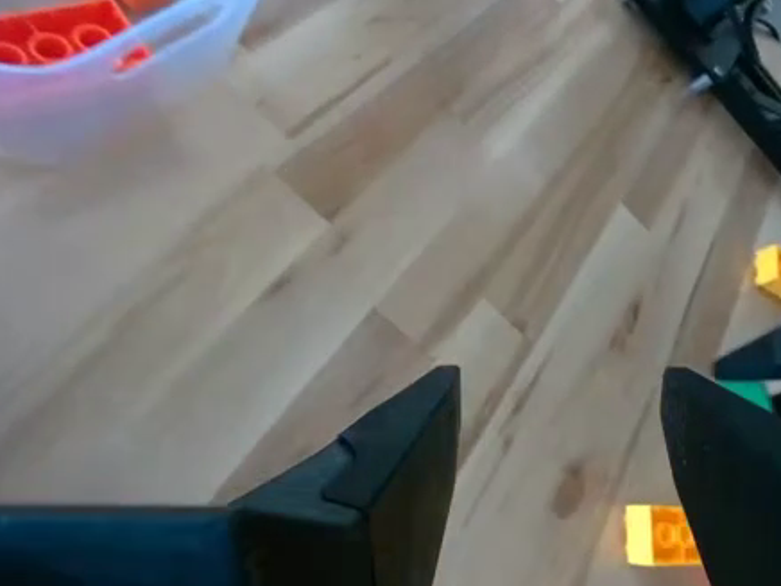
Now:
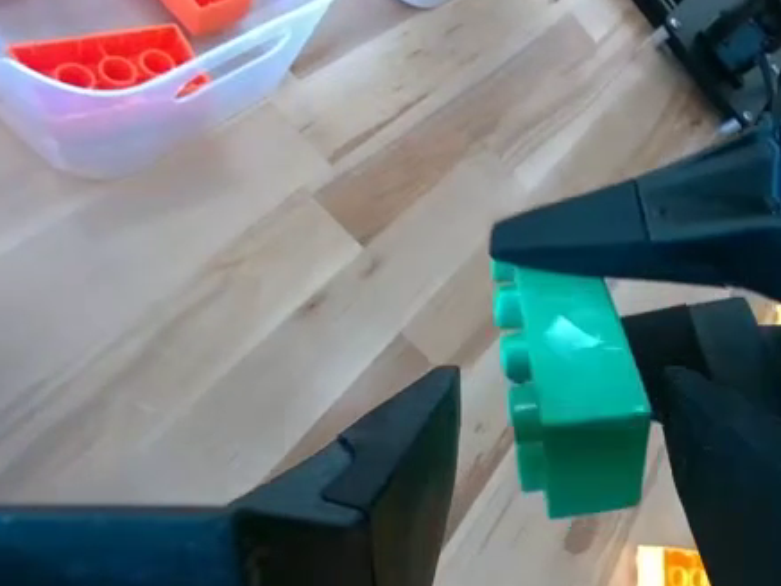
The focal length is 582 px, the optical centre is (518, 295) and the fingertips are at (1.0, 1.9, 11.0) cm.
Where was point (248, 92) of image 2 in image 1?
[194, 66]
